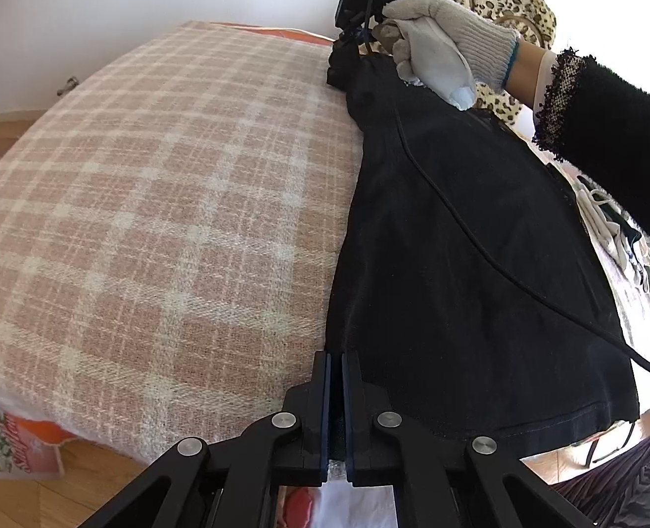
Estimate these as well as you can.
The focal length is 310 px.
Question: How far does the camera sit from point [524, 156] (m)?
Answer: 0.406 m

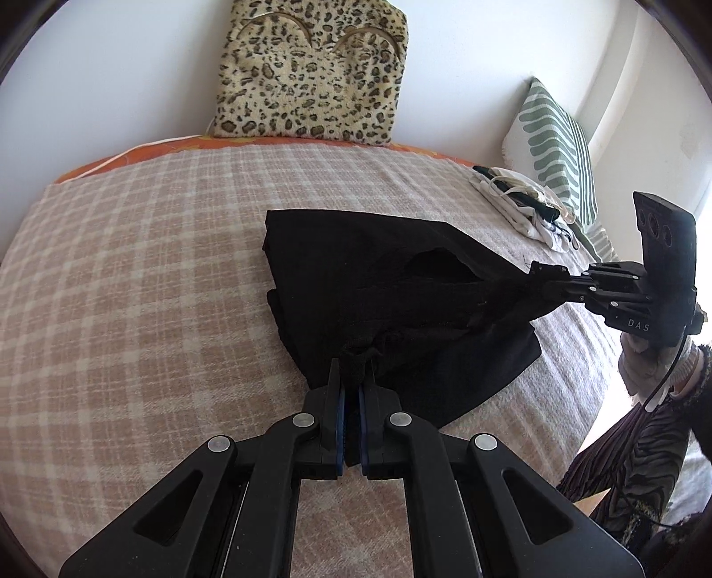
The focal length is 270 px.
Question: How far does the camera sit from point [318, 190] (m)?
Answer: 0.316 m

